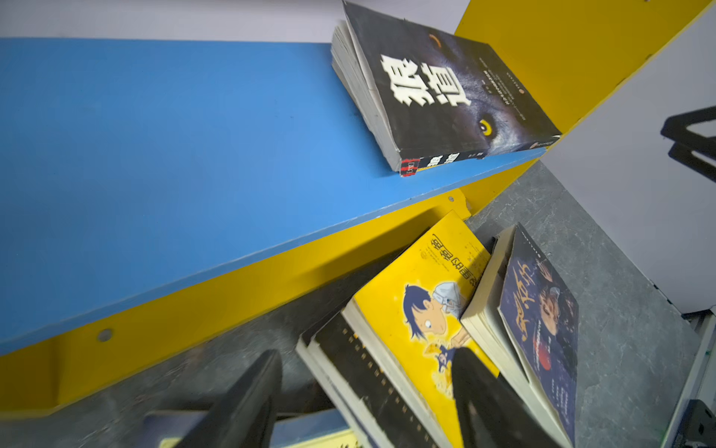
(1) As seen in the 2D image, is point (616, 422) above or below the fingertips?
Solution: Below
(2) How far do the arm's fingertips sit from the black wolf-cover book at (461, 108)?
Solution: 22.2 centimeters
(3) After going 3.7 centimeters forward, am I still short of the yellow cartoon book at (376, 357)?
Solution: Yes
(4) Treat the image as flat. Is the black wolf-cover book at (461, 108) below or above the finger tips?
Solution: Above
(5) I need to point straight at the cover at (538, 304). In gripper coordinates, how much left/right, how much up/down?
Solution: Right 21.9 centimeters, down 13.5 centimeters
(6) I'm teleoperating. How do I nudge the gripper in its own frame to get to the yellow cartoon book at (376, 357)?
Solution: Right 1.4 centimeters, down 9.8 centimeters, forward 7.6 centimeters
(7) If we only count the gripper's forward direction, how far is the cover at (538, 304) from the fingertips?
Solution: 16.8 centimeters
